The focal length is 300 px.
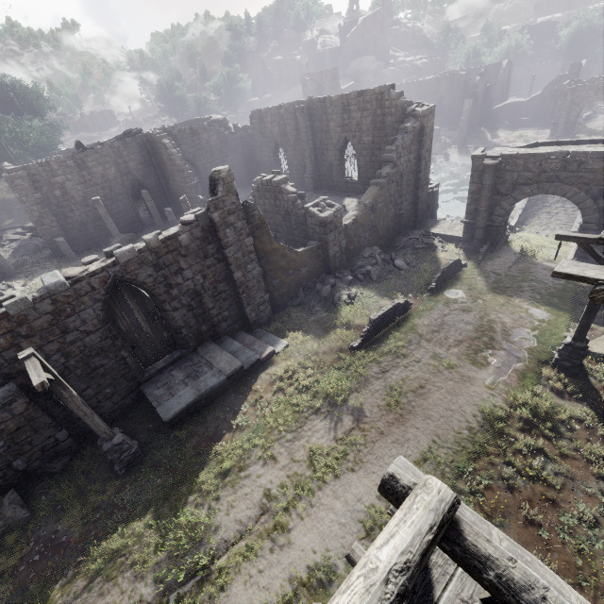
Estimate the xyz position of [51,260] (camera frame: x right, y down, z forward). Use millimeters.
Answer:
(-19381, -3248, 23359)

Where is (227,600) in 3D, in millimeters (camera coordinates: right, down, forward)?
(-1573, 6344, 6414)

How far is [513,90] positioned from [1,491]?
312 ft

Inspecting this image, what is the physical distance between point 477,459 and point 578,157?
14.9m

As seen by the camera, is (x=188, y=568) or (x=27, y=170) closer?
(x=188, y=568)

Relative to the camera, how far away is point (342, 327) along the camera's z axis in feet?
44.3

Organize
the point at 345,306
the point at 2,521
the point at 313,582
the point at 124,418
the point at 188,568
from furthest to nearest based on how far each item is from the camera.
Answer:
the point at 345,306 > the point at 124,418 > the point at 2,521 > the point at 188,568 > the point at 313,582

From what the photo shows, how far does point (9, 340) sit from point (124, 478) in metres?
5.13

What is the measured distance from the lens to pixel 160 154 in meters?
25.2

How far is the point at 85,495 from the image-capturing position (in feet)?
29.4

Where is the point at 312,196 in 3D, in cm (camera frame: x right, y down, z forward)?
(94, -908, 2605)

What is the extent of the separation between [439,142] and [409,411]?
48520mm

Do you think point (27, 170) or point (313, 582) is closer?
point (313, 582)

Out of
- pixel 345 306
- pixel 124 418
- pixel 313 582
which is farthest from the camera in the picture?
pixel 345 306

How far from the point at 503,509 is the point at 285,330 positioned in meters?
9.43

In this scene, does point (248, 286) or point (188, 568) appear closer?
point (188, 568)

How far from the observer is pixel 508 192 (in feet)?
54.3

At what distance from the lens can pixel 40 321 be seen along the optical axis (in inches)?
337

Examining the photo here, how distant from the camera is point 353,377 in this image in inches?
429

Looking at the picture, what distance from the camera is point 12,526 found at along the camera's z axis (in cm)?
857

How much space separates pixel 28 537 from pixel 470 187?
2363 cm

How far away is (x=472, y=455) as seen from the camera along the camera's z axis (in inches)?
322

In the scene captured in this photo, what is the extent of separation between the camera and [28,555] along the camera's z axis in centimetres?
793
